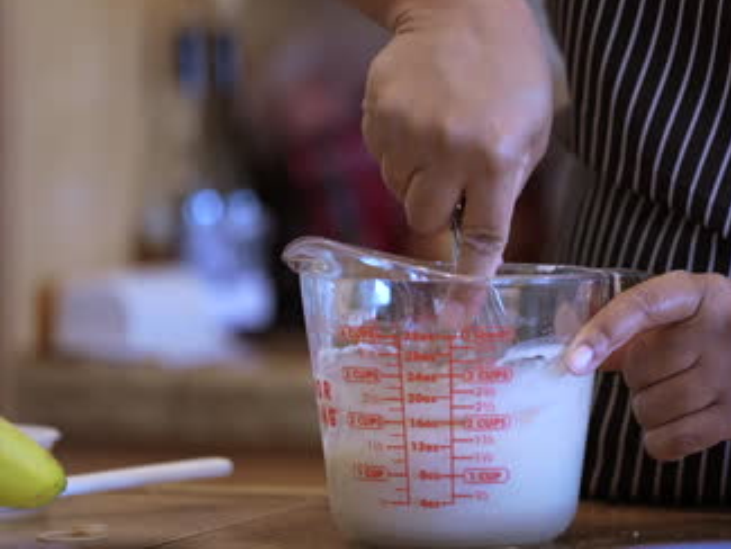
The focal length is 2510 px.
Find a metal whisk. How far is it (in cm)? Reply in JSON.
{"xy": [491, 293], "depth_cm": 128.0}
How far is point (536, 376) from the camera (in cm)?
130.0
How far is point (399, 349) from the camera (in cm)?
129.3
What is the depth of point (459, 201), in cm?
130.3
